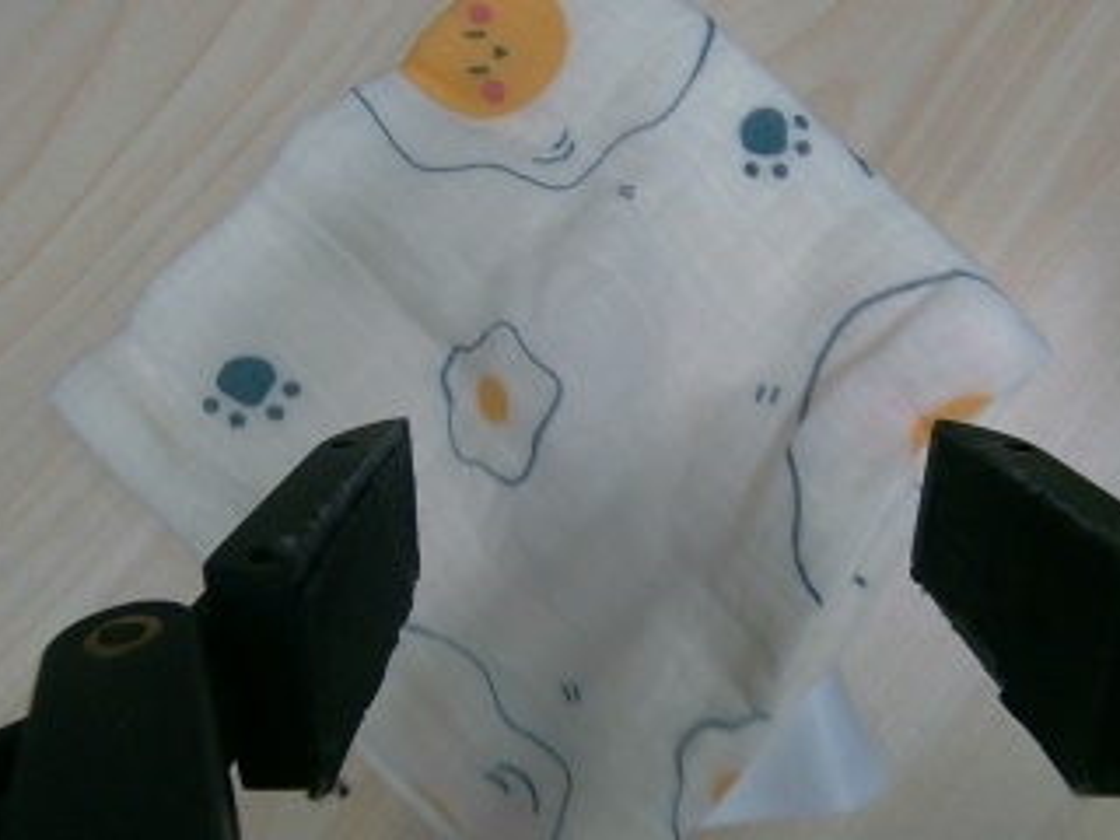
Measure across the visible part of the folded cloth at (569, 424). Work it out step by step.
Actual size ≈ 16.1 cm
Opposite edges: (283, 152), (846, 688)
Size in the image = √((846 - 283)² + (688 - 152)²) = 777 px
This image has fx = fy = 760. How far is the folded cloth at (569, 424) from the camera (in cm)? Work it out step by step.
Distance from the camera = focal length · actual size / size in the image = 760 · 16.1 / 777 = 15.7 cm
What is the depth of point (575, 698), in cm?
14.3
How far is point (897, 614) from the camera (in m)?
0.163
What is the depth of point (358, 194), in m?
0.152
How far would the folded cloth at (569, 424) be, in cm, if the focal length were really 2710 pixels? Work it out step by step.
Distance from the camera = focal length · actual size / size in the image = 2710 · 16.1 / 777 = 56.2 cm
